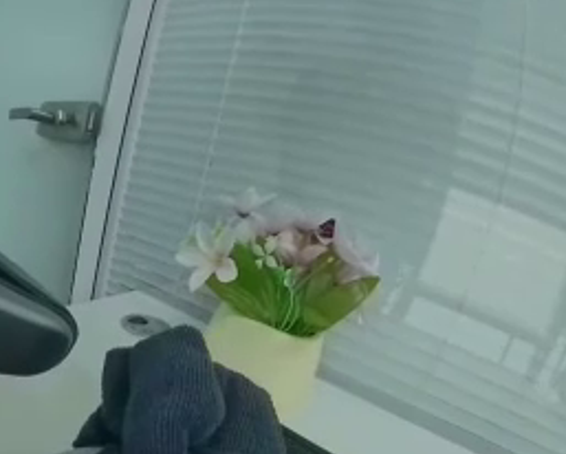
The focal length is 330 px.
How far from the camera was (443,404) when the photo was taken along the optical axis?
391 mm

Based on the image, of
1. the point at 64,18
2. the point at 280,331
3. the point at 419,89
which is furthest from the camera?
the point at 64,18

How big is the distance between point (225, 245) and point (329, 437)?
0.682ft

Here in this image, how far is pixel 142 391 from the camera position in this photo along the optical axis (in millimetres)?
88

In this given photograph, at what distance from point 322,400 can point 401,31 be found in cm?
45.0

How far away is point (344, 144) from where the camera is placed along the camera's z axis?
17.29 inches

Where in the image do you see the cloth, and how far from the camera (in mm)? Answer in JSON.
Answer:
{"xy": [161, 397], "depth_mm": 87}

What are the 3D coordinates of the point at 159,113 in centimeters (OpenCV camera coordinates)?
(-18.8, -19.1, 51.4)

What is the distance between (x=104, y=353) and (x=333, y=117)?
0.390 metres

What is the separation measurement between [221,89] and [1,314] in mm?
473

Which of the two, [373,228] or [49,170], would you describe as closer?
[373,228]

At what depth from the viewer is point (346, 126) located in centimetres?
43.9

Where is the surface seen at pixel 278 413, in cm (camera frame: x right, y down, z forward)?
(0.5, 17.8, 30.2)

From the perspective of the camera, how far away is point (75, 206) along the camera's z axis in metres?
0.556

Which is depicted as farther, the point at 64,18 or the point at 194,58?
the point at 64,18

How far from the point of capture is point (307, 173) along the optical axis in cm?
45.1

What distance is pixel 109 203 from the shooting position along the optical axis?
0.520 metres

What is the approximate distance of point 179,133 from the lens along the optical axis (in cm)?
50.2
